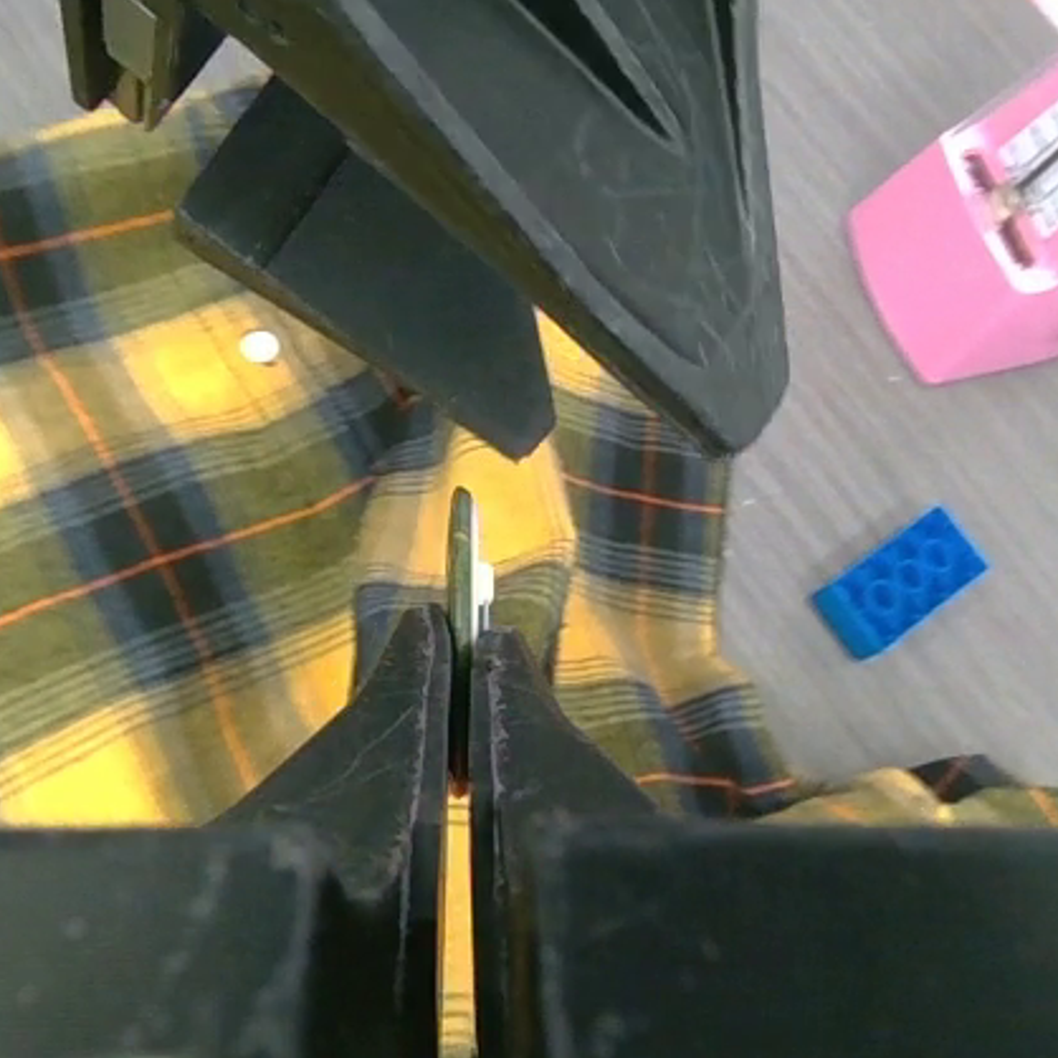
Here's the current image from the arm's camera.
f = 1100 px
Question: Which horizontal direction in the image must a gripper holding the blue brick at x=902, y=580 go to deliver it to the white shirt button at x=261, y=348, right or left?
[1] right
[2] left
Answer: 2

Question: Does the white shirt button at x=261, y=348 come after or before the image centre in a left-to-right scan?
[1] before
[2] after
Answer: 1

Question: With y measured downward from the top of the image, whose center has the higher y number, the white shirt button at x=261, y=348 or the blue brick at x=902, y=580?
[1] the blue brick
[2] the white shirt button
Answer: 1

